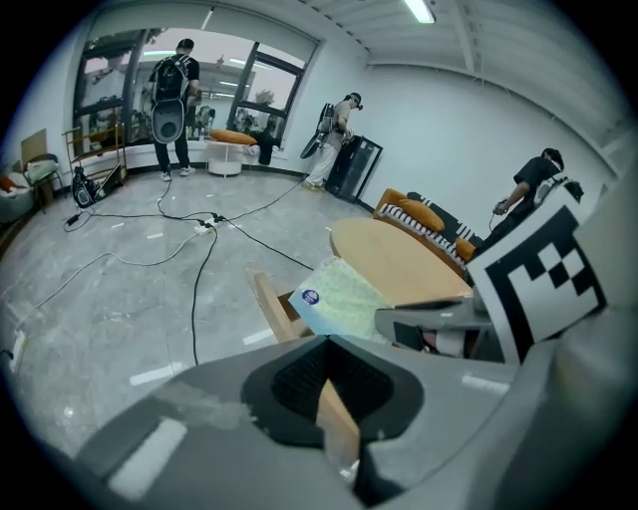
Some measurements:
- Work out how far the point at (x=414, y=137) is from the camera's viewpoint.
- Depth: 156.8 centimeters.
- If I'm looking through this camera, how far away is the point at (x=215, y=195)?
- The camera is 117.7 centimeters from the point at (x=215, y=195).
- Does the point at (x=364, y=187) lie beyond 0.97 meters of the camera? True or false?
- true
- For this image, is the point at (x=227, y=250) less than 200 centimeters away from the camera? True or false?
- true
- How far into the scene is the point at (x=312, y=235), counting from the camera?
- Its depth is about 120.5 centimeters.
